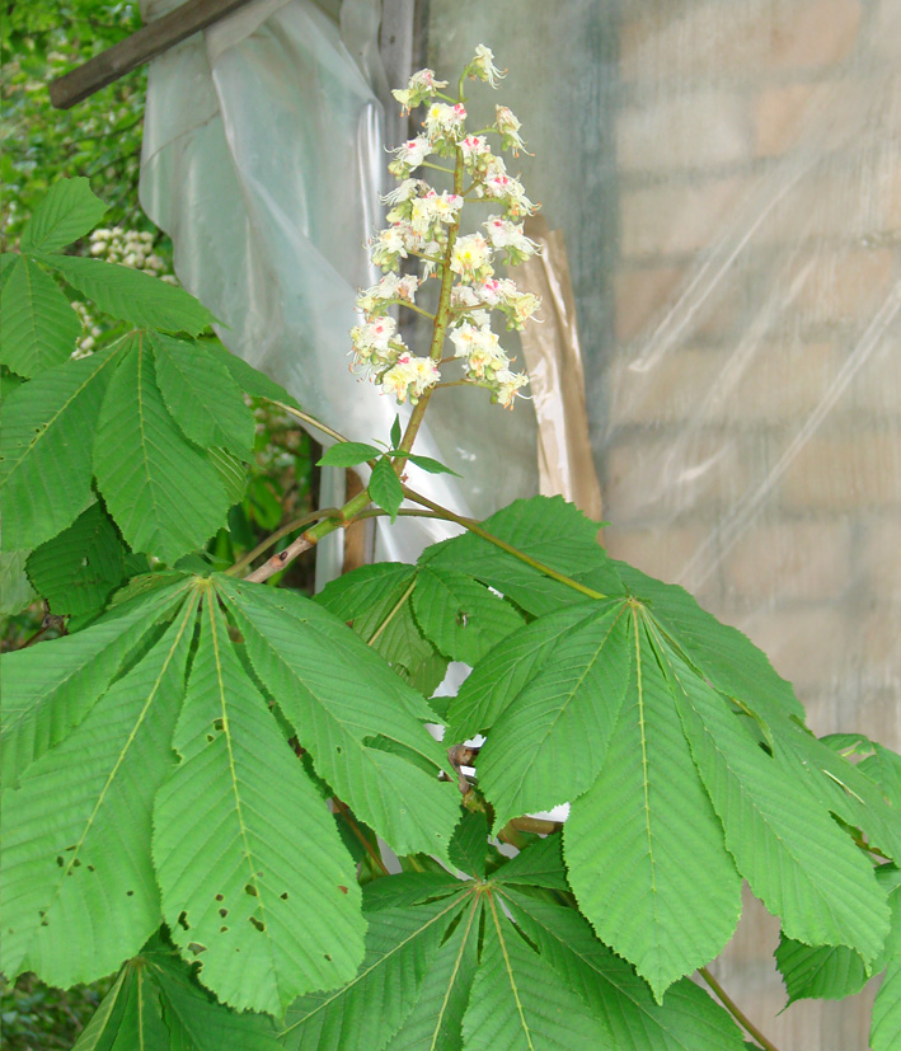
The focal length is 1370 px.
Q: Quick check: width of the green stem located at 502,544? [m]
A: 0.005 meters
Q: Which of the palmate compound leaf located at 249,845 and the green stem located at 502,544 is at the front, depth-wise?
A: the palmate compound leaf
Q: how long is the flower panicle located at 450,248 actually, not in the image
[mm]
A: 212 millimeters
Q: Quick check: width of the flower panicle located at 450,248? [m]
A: 0.095 meters
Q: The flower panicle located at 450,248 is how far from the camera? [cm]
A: 78.8 centimeters
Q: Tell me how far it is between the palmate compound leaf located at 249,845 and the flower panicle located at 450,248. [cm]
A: 37.3 centimeters
